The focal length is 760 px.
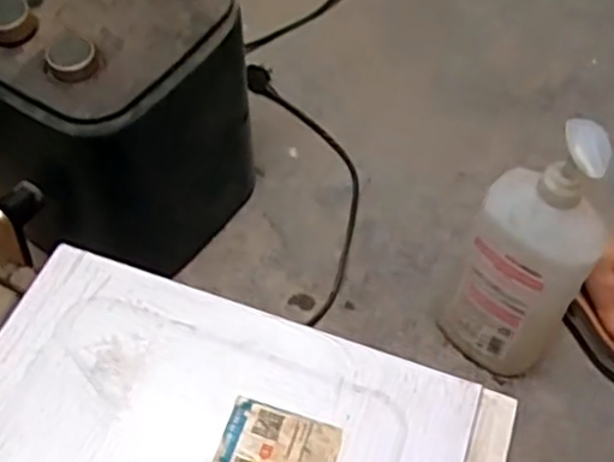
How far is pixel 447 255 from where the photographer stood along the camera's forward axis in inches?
33.53

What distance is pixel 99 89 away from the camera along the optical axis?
638mm

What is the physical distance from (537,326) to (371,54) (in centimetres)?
48.7

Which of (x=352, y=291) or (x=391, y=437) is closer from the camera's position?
(x=391, y=437)

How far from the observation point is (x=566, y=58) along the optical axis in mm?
1051

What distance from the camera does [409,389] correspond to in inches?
17.90

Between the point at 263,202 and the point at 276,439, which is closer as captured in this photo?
the point at 276,439

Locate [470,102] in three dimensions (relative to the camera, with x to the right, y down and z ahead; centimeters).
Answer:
(21.6, -16.9, 99.9)

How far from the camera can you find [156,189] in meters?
0.773

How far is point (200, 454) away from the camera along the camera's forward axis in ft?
1.393

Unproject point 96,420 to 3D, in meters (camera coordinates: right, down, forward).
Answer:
(-0.119, 0.107, 0.431)

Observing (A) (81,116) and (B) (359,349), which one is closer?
(B) (359,349)

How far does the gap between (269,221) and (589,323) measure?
0.360 metres

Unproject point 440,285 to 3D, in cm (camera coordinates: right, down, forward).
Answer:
(14.5, 6.0, 82.0)

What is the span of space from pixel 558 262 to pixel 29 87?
45.6 cm

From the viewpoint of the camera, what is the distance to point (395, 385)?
0.456m

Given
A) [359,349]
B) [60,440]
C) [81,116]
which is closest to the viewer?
[60,440]

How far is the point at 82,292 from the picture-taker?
0.483 m

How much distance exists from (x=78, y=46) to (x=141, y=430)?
0.338m

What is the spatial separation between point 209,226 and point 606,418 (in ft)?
1.498

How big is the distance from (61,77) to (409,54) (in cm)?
53.7

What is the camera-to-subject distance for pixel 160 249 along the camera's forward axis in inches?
31.76

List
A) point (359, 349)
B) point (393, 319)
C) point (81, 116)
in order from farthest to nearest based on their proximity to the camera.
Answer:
1. point (393, 319)
2. point (81, 116)
3. point (359, 349)
